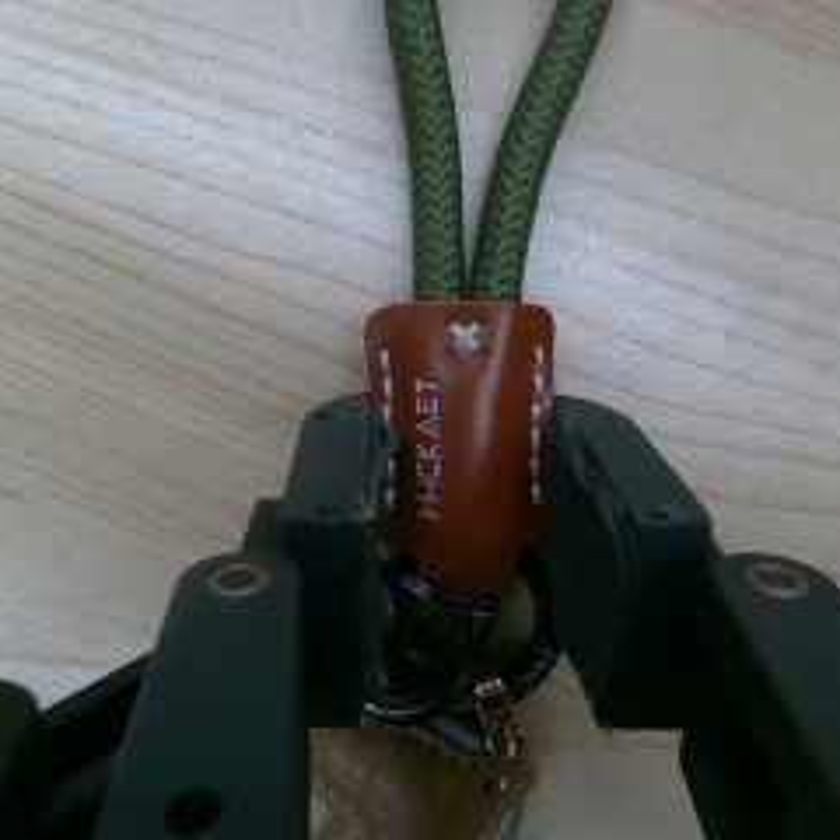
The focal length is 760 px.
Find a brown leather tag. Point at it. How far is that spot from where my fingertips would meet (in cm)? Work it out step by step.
Where the fingertips would meet: at (461, 463), depth ≈ 11.2 cm
Brown leather tag: at (456, 355), depth ≈ 8.4 cm
Forward = object depth - fingertip depth = 8.4 - 11.2 = -2.8 cm
Right of the fingertips ≈ -0.3 cm
Down from the fingertips ≈ -1.4 cm
Straight-line distance = √(forward² + right² + down²) = √((-2.8)² + (-0.3)² + (-1.4)²) = 3.1 cm
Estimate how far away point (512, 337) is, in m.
0.084
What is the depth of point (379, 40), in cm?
10.6
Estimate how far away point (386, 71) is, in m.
0.107
